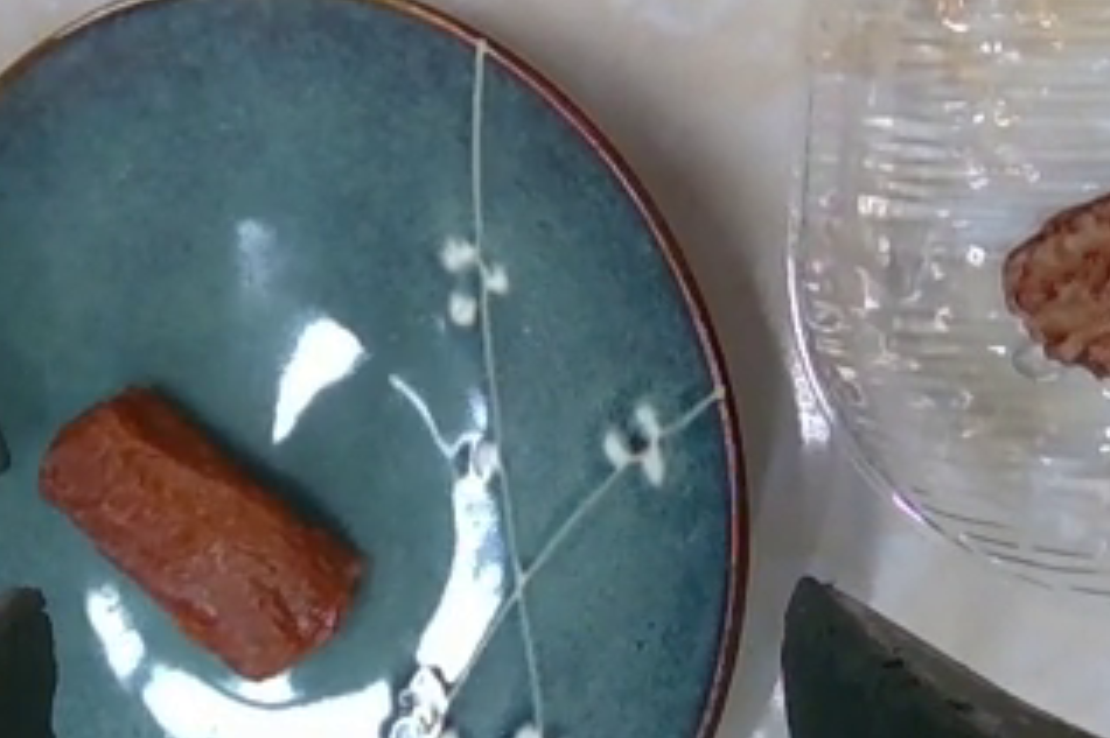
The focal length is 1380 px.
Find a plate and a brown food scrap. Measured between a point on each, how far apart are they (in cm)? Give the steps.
Plate: pixel (267, 197), depth ≈ 28.4 cm
Brown food scrap: pixel (253, 575), depth ≈ 27.5 cm
Offset in the image plane ≈ 7.7 cm
Depth offset = 28.4 − 27.5 = 0.9 cm
Straight-line distance = √(offset in the image plane² + depth offset²) = √(7.7² + 0.9²) = 7.8 cm
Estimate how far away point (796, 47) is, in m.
0.25
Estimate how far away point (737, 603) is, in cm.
23.2
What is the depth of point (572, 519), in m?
0.26
